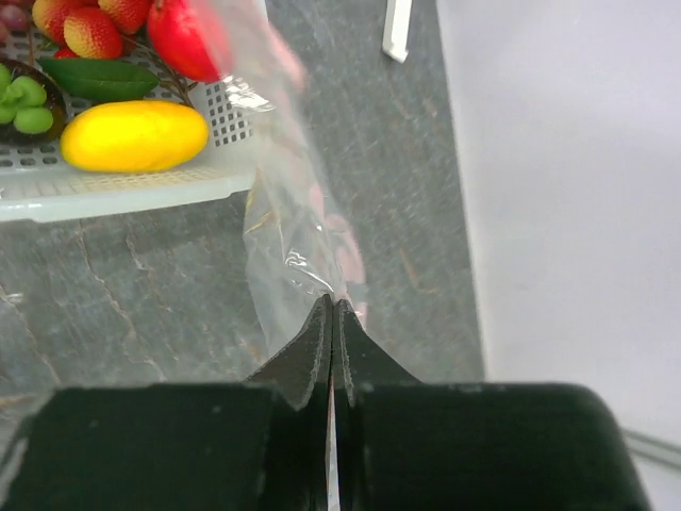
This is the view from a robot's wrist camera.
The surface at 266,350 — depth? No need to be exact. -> roughly 50cm
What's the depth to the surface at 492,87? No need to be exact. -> roughly 64cm
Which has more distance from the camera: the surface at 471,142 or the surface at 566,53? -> the surface at 471,142
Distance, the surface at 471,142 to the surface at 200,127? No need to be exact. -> roughly 47cm
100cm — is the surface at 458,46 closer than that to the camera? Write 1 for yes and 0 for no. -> 1
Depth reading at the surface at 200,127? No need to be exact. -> roughly 38cm
